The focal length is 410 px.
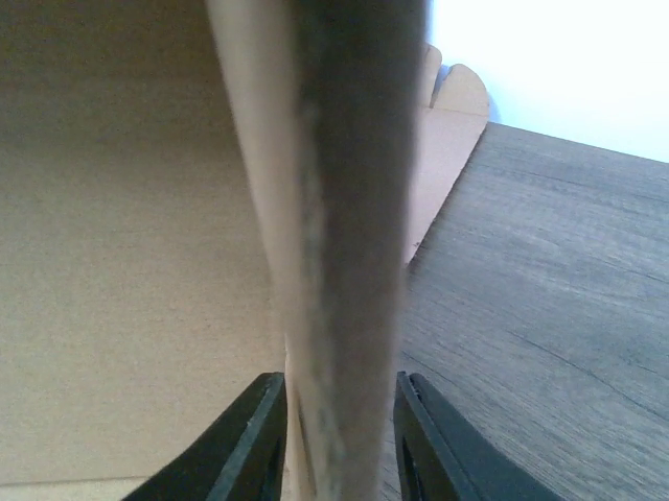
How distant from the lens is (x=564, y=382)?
0.601 ft

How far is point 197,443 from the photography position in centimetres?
6.3

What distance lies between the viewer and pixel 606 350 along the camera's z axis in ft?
0.644

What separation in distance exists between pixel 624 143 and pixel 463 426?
1.368ft

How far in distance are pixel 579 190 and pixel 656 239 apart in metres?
0.064

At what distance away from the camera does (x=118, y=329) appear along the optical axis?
12.2 centimetres

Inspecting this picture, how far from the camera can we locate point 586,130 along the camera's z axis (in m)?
0.388

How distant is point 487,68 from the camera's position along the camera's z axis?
409mm

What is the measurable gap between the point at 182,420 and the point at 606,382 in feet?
0.592

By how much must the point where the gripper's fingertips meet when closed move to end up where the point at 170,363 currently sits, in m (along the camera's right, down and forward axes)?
(-0.051, 0.000, 0.028)

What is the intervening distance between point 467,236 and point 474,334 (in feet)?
0.269

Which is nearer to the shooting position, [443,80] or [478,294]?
[478,294]

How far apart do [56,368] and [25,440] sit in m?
0.020

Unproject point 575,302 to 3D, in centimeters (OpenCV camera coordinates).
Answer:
(13.3, 2.8, 22.1)

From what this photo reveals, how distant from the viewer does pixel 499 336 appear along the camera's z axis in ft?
0.668

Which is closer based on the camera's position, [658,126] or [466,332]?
[466,332]

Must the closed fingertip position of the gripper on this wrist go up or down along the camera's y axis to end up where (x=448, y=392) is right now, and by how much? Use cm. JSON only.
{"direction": "down", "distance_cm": 2.9}

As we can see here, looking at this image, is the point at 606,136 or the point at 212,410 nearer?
the point at 212,410

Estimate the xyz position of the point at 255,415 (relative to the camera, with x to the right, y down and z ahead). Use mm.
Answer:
(-14, 30, 73)

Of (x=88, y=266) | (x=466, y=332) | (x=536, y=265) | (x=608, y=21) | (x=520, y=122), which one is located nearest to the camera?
(x=88, y=266)

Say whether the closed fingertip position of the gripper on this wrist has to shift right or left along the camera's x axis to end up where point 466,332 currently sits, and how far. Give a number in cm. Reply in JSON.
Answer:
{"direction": "right", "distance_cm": 6.6}

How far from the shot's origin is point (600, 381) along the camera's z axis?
183 mm

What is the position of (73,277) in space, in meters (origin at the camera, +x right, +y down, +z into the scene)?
(-0.076, 0.008, 0.119)

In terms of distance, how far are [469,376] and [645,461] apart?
7.0 centimetres

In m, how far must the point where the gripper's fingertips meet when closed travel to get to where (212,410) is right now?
0.047

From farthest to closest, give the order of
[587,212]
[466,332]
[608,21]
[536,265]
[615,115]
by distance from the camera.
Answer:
1. [615,115]
2. [608,21]
3. [587,212]
4. [536,265]
5. [466,332]

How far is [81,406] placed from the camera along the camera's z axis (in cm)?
11.7
